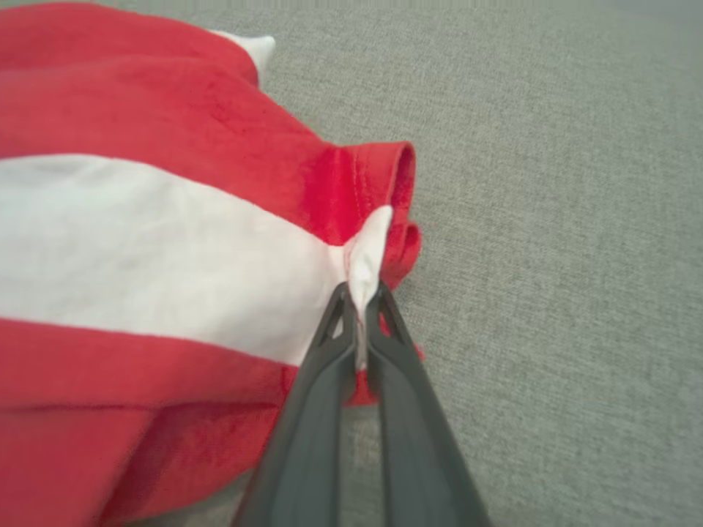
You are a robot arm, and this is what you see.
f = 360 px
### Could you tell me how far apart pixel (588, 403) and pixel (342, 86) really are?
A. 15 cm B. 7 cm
A. 15 cm

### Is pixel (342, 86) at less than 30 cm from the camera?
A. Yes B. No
A. Yes

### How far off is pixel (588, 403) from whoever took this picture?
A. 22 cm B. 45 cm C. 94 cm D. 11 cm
D. 11 cm

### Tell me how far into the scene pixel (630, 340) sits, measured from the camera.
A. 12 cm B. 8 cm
A. 12 cm

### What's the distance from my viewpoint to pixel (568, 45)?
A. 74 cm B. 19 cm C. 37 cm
B. 19 cm

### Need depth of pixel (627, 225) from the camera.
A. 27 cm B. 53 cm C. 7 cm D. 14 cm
D. 14 cm

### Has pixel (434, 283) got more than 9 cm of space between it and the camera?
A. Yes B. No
A. Yes

